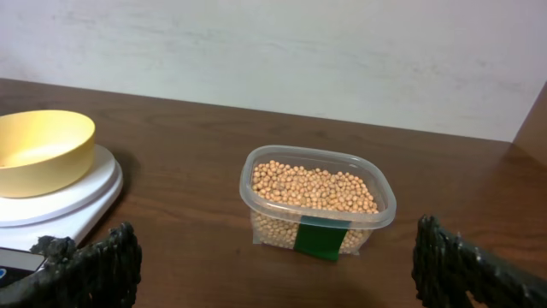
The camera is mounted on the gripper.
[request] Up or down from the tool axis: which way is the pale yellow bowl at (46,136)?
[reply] down
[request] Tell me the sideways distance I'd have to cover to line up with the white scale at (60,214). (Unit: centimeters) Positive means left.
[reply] 20.6
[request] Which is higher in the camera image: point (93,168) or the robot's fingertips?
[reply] point (93,168)
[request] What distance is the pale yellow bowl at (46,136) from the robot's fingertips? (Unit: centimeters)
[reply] 35.3
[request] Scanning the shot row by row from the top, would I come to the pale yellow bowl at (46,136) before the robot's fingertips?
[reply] yes
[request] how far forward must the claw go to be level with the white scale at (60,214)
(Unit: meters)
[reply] 0.145
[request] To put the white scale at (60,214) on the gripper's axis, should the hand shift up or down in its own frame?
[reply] down
